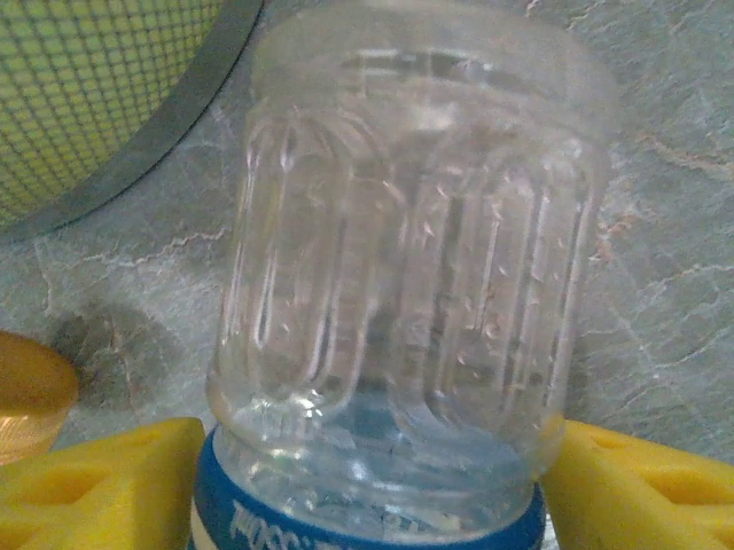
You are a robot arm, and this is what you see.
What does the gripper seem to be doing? Gripping a clear plastic container.
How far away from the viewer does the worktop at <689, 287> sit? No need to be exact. approximately 108 mm
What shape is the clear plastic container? It is roughly cylindrical, with rounded vertical ribs on its side.
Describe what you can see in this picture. A clear, ribbed plastic bottle or jar with a blue band sits between two yellow gripper fingers, above a grey surface with pale, marble-like veins. A round-edged object with yellow-green mesh and a grey rim is in the top left corner. Part of an orange-brown object shows at the left edge.
